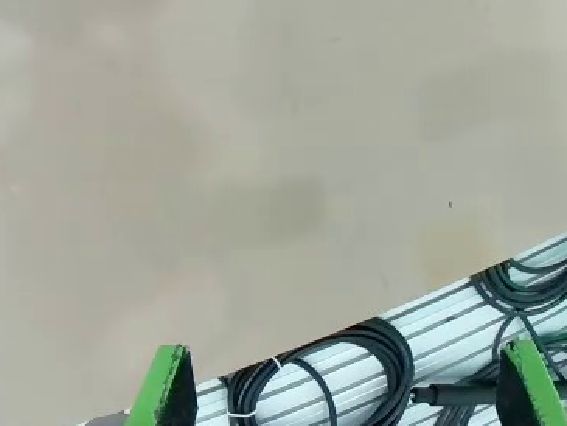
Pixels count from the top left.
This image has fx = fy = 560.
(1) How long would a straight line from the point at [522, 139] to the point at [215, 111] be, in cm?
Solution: about 17.2 centimetres
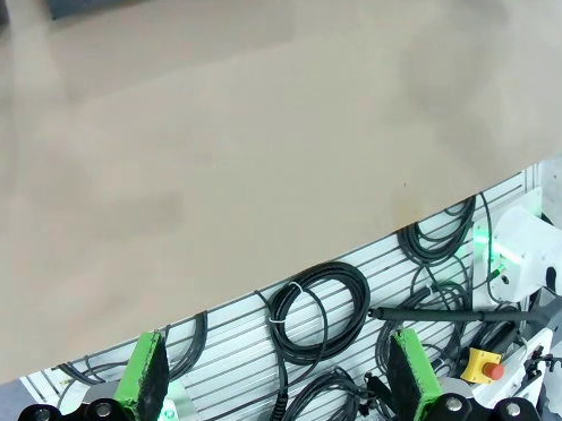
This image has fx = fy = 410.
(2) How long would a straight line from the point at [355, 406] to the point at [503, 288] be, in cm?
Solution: about 39.0 centimetres
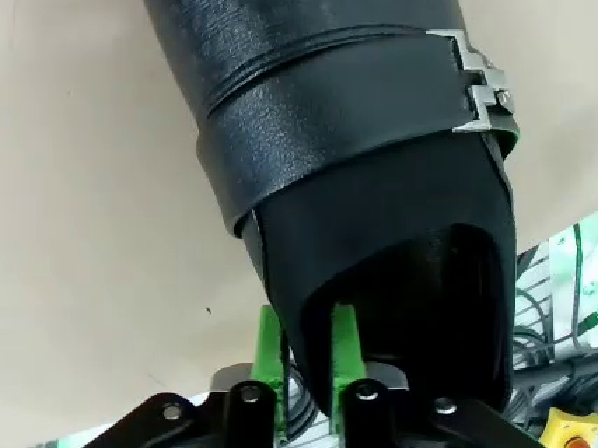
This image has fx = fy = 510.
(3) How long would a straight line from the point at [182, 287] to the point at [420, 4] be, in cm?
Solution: about 15.9 centimetres
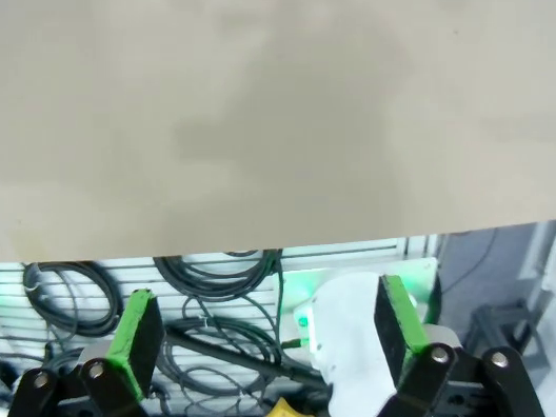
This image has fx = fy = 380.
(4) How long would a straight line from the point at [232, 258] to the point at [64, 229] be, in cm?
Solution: about 24.6 centimetres
